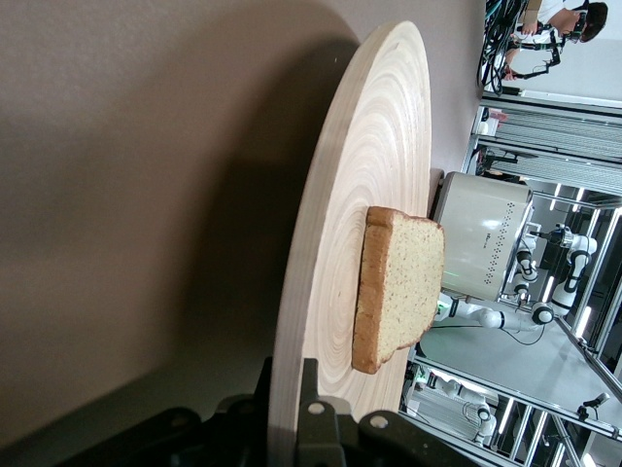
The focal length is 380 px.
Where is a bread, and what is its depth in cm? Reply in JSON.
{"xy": [403, 281], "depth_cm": 26.4}
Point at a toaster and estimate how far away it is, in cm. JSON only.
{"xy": [482, 238], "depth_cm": 75.4}
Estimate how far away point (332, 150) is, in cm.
11.2
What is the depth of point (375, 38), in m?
0.146
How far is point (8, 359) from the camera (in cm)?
8.2
